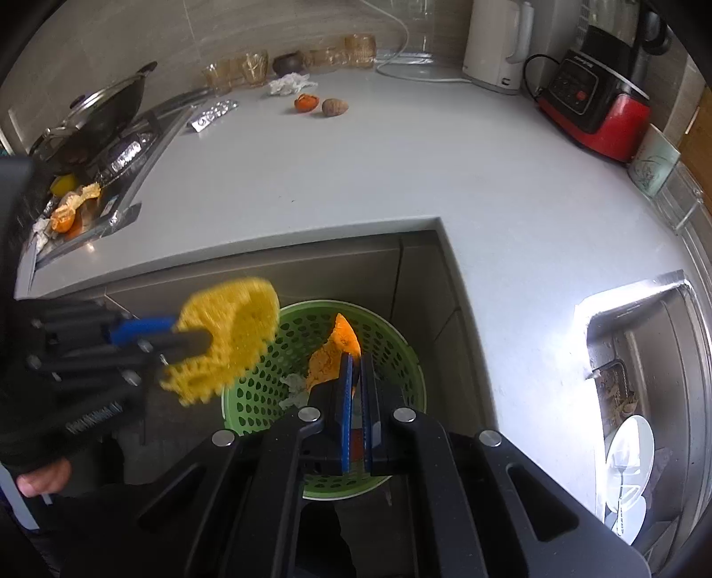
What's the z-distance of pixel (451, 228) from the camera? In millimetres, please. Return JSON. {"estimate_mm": 233}
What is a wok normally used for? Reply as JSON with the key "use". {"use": "cooking food"}
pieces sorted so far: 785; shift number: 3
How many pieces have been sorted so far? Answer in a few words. 785 pieces
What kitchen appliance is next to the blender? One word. Kettle
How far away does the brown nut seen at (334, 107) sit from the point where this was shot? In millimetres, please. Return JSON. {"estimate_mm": 334}
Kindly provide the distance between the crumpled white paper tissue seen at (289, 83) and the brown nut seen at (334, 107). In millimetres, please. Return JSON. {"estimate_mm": 174}
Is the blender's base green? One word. No
